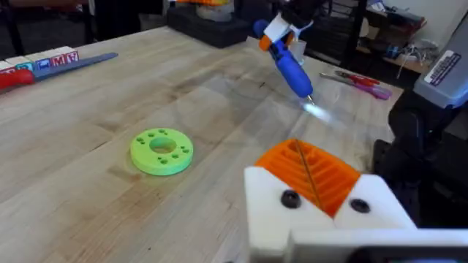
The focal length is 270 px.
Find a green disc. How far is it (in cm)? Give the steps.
Location: (161, 147)
Edges: (130, 151), (192, 151)
Size in the image = 192 - 130 = 62 px
Physical size ≈ 8.5 cm
Distance from the camera = focal length · physical size / size in the image = 270 · 8.5 / 62 = 37.0 cm
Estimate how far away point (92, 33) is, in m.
2.613
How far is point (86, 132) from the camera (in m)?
0.407
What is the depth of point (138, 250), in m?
0.278
